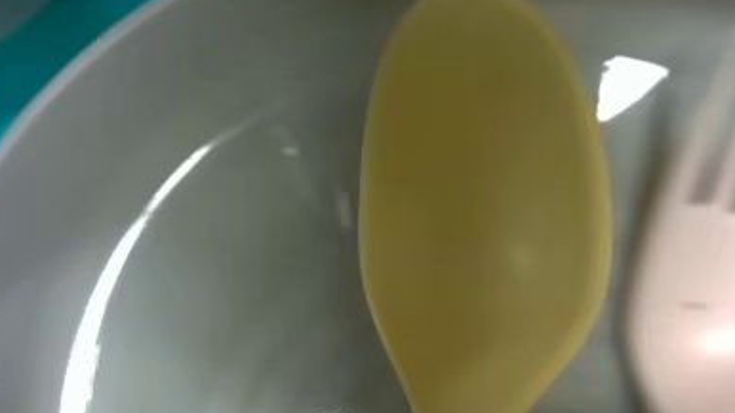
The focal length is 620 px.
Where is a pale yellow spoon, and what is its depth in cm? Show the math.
Position in the image: (486, 193)
Opposite edges: (368, 298), (602, 298)
Size in the image = 602 - 368 = 234 px
Physical size ≈ 3.4 cm
Depth = focal length * physical size / size in the image = 620 * 3.4 / 234 = 9.0 cm
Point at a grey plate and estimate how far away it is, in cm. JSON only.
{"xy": [143, 284], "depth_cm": 9.9}
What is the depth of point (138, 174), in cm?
9.2
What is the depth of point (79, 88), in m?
0.081
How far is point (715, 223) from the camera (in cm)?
9.4
